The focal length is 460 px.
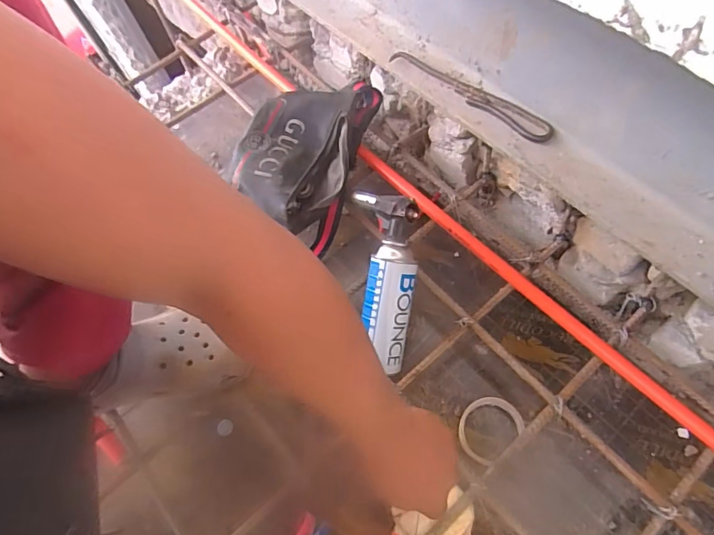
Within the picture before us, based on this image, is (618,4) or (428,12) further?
(428,12)

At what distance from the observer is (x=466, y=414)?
0.624 m

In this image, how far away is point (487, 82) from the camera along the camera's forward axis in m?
0.640

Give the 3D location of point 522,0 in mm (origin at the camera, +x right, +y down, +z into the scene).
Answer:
(185, -298, 496)

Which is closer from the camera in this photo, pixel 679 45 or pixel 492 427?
pixel 679 45

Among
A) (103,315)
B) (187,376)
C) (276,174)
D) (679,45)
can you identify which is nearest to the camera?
(679,45)

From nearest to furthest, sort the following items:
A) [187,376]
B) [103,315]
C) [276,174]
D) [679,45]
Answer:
[679,45] < [103,315] < [187,376] < [276,174]

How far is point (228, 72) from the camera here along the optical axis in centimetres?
105.8

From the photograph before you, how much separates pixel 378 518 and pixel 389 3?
0.742 metres

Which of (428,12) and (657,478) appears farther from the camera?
(428,12)

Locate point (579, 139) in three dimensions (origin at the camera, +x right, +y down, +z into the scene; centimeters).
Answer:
(28.5, -16.5, 56.0)

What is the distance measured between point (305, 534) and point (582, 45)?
24.50 inches

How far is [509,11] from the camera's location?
52.3cm

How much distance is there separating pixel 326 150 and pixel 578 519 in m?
0.631

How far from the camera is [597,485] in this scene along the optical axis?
0.569 m

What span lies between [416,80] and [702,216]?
0.423m

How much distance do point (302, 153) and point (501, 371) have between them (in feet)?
1.502

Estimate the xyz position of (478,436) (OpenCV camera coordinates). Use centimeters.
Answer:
(17.1, 23.6, 62.3)

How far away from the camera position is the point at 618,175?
538 mm

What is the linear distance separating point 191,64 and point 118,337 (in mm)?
707

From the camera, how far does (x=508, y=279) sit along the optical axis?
2.124ft

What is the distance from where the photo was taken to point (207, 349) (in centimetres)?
61.4

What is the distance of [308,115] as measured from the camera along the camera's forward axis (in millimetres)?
754
